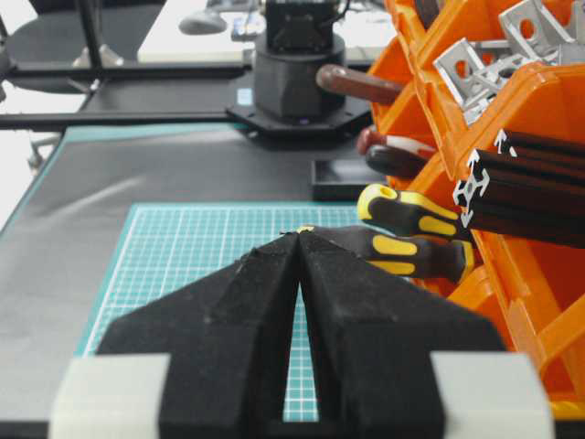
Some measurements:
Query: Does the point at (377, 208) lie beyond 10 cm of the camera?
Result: yes
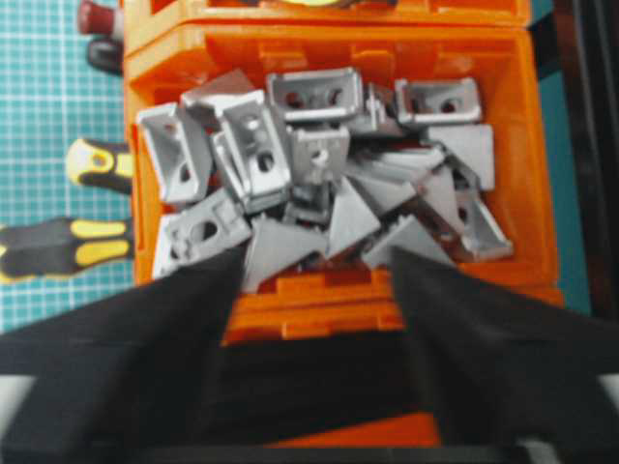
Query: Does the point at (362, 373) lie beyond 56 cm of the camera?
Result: no
